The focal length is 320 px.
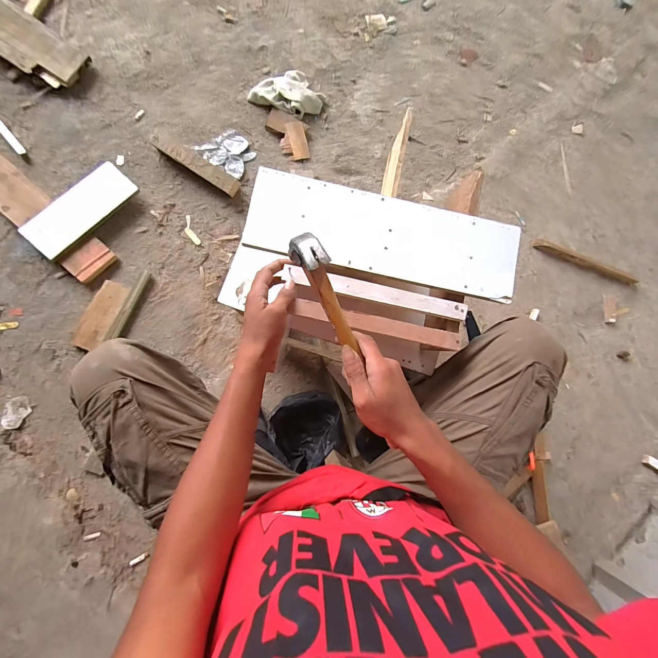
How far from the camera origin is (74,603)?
68.1 centimetres

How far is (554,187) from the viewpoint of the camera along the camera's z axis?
100.2 cm

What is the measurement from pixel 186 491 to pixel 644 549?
1.156 metres

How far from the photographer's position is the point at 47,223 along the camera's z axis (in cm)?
76.5

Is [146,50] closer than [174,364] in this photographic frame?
No

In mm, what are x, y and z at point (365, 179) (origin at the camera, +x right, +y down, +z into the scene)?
(106, -437, 948)

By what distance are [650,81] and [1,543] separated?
7.319ft

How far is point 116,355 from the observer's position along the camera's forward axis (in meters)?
0.440

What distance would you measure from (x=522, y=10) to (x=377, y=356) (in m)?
1.412

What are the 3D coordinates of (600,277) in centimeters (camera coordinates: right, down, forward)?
(81.4, -15.5, 97.0)

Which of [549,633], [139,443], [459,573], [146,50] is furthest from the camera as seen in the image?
[146,50]

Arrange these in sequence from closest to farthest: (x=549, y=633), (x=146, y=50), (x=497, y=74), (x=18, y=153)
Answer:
(x=549, y=633)
(x=18, y=153)
(x=146, y=50)
(x=497, y=74)

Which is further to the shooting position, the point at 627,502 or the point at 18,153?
the point at 627,502

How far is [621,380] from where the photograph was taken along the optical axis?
3.138 feet

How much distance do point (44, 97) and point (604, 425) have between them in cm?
176.3

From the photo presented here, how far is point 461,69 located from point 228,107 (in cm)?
73.2

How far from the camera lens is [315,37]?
37.76 inches

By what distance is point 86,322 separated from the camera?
2.530ft

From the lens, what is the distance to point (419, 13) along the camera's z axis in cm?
101.7

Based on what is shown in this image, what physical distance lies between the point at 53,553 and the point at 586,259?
1.524 m

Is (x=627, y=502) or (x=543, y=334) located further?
(x=627, y=502)

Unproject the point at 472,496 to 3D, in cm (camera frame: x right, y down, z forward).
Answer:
(15.3, 17.8, 34.5)

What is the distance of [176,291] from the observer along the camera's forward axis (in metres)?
0.822
